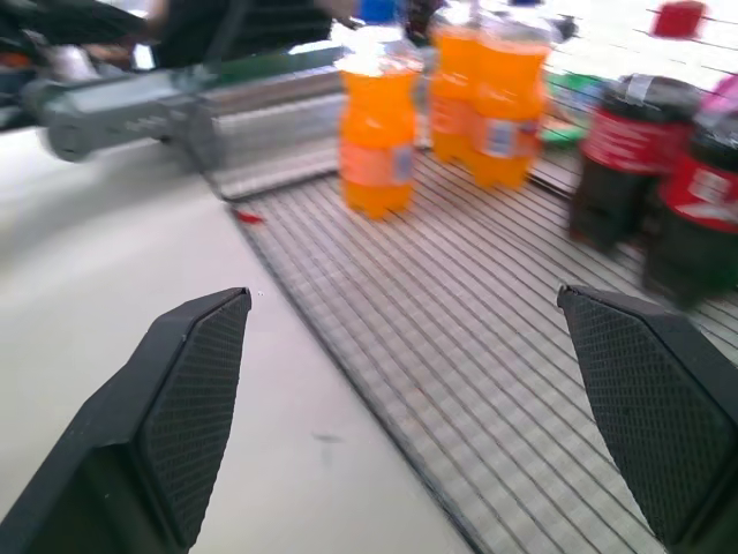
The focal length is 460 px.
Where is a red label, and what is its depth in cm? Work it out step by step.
Pixel: (700, 191)
Edges: (695, 222), (715, 169)
Span in pixels = sqrt((715 - 695)^2 + (222 - 169)^2) = 57 px
True span ≈ 3.0 cm
Distance = focal length * true span / span in pixels = 460 * 3.0 / 57 = 24.2 cm
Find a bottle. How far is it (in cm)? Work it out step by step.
Pixel: (381, 66)
Edges: (345, 109), (413, 109)
Span in pixels = 413 - 345 = 68 px
True span ≈ 5.1 cm
Distance = focal length * true span / span in pixels = 460 * 5.1 / 68 = 34.5 cm
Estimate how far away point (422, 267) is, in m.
0.343
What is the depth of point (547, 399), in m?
0.250
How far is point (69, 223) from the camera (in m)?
0.407
